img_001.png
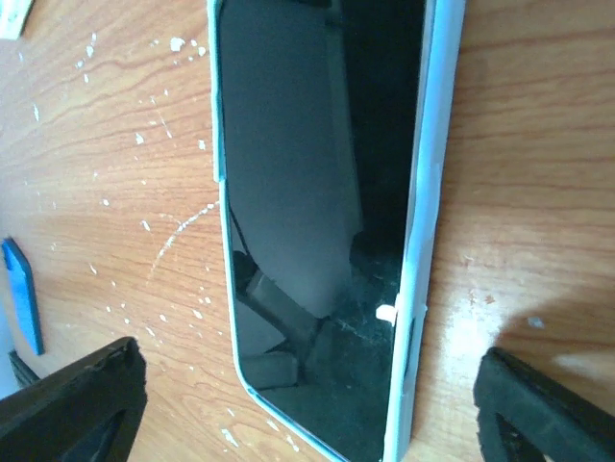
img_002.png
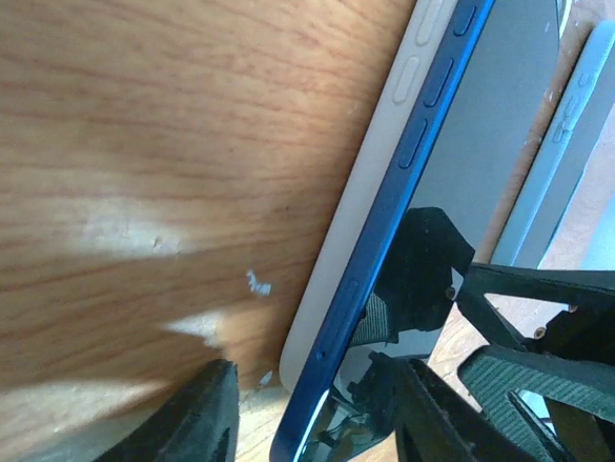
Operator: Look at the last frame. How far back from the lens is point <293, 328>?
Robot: 0.106 m
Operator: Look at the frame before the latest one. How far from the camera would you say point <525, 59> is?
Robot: 0.076 m
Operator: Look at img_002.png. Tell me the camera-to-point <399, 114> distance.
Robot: 0.097 m
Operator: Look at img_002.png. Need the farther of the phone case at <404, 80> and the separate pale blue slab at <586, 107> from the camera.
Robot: the separate pale blue slab
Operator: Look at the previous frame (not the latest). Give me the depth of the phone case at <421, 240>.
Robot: 0.087 m
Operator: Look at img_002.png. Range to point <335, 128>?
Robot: 0.095 m
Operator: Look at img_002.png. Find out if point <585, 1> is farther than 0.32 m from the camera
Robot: nope
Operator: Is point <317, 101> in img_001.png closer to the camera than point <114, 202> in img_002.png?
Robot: nope
